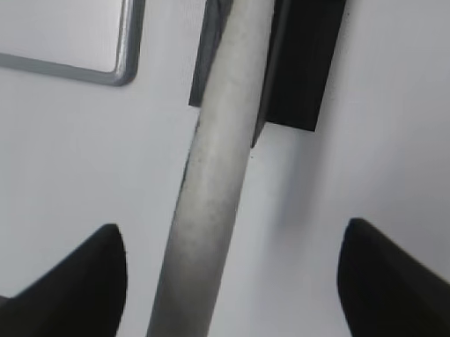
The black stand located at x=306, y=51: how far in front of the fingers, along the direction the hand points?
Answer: The black stand located at x=306, y=51 is 15.1 centimetres ahead.
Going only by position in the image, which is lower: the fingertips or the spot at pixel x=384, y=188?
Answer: The fingertips are lower in the image.
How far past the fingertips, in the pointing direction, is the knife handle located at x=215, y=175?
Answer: Around 1.1 centimetres forward.
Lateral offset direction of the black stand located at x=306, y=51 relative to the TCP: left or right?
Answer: Right for the black stand located at x=306, y=51.
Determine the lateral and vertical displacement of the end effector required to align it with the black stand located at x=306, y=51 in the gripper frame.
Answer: Move 4.5 centimetres right and 3.1 centimetres up.
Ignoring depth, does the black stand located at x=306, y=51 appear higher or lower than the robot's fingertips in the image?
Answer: In the image, the black stand located at x=306, y=51 appears higher than the robot's fingertips.
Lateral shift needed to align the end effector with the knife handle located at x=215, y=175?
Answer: I'd say 0.5 centimetres left.
